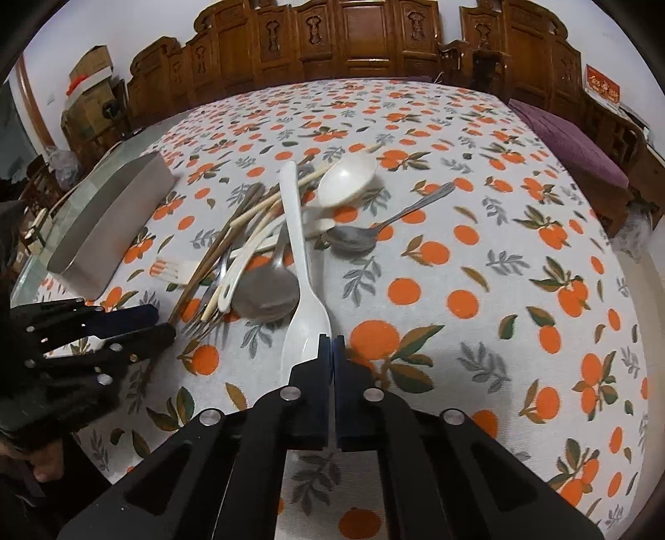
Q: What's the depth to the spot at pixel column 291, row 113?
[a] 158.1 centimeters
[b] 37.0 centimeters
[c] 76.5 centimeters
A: b
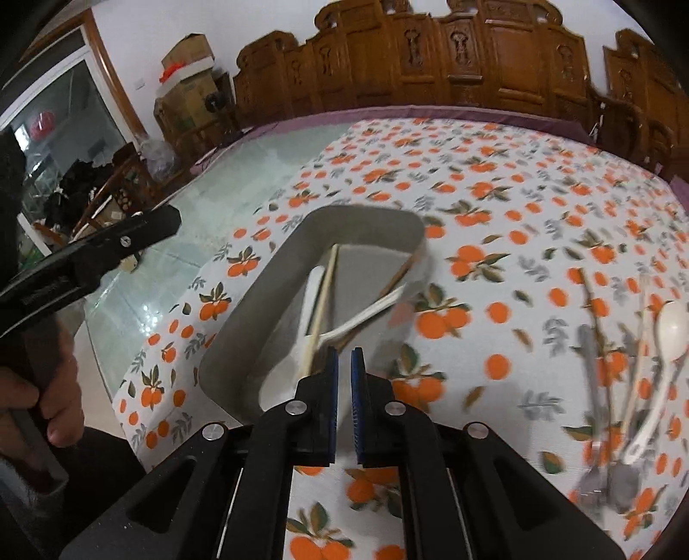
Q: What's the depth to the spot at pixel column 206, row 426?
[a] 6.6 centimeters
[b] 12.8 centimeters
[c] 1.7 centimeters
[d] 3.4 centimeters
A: a
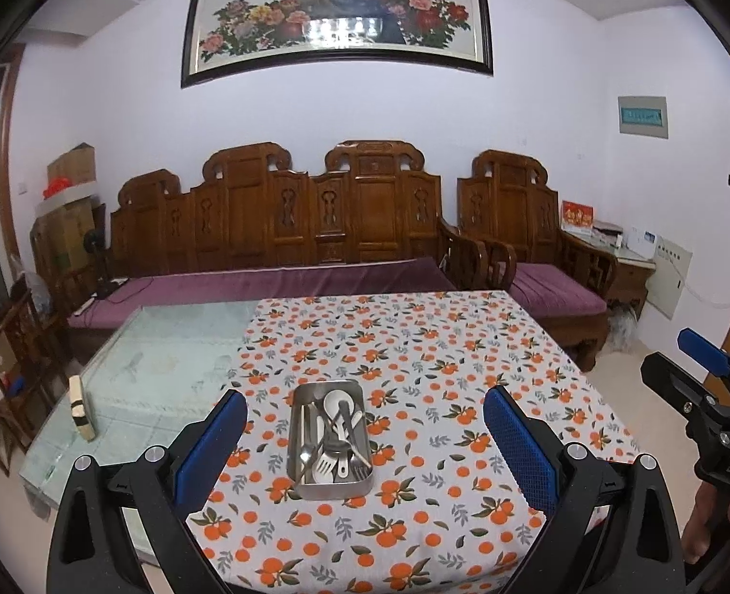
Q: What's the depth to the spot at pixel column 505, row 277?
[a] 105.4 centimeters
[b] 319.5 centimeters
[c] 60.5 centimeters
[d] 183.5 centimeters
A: a
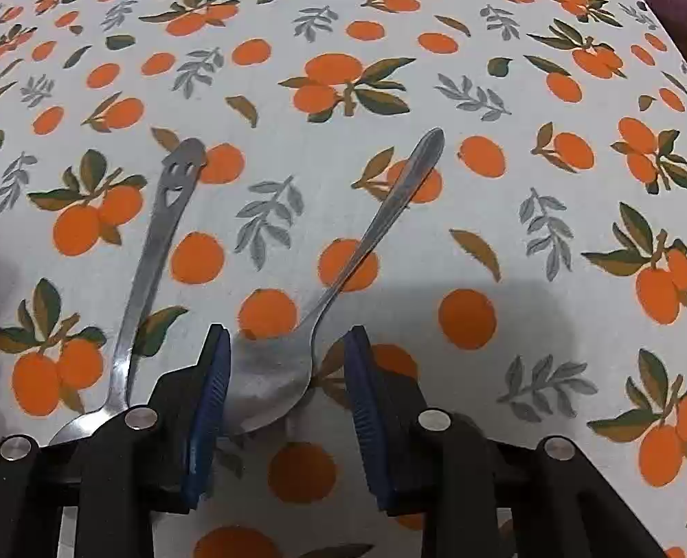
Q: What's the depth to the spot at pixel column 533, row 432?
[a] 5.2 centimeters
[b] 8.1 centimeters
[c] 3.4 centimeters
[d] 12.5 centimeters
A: d
